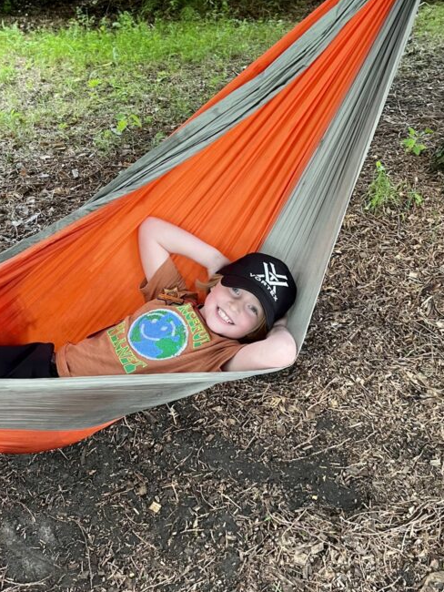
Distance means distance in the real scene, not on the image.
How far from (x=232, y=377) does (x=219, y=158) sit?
2.39 feet

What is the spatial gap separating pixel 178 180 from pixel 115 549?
934 millimetres

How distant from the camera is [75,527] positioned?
5.09 ft

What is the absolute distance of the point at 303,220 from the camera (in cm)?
190

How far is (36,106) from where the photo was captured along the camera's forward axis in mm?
3370

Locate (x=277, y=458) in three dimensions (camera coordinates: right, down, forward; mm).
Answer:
(131, 391, 1692)

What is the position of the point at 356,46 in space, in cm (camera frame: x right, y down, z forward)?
(35, -65, 184)

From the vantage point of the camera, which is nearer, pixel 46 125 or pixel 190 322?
pixel 190 322

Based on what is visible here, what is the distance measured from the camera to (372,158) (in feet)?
8.58

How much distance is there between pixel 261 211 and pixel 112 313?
50 cm

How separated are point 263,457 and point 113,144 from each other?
5.83 feet

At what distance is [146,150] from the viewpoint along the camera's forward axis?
2.95 metres

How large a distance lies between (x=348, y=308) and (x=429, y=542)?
754mm

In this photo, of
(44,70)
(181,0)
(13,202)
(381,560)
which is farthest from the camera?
(181,0)

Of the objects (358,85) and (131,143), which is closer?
(358,85)

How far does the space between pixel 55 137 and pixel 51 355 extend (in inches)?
63.2

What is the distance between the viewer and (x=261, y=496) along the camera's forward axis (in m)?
1.61

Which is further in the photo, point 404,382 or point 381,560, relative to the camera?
point 404,382

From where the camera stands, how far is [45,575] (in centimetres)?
147

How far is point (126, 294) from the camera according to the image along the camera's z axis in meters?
1.90

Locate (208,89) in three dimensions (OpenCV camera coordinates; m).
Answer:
(-0.07, -1.02, 3.44)

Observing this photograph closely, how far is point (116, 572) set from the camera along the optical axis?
1474 mm

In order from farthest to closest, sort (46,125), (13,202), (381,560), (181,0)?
(181,0) → (46,125) → (13,202) → (381,560)
